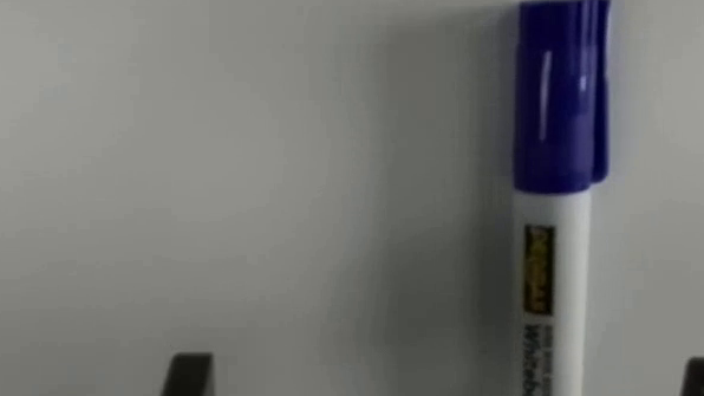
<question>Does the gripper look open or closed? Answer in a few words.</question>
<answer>It looks open.</answer>
<question>Please give distance of the spot at pixel 613,234 from the spot at pixel 468,30. [inches]</question>
<answer>2.2 in.</answer>
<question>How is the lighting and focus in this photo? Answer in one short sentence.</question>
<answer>The photo is dim and somewhat blurry.</answer>
<question>Can you estimate how far the spot at pixel 204,311 is from the marker at 564,350 (inches)?</question>
<answer>3.1 in.</answer>
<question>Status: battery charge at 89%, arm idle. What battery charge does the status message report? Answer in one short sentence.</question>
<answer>The battery charge is reported as 89%.</answer>
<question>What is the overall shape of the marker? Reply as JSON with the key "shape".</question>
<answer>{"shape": "cylinder"}</answer>
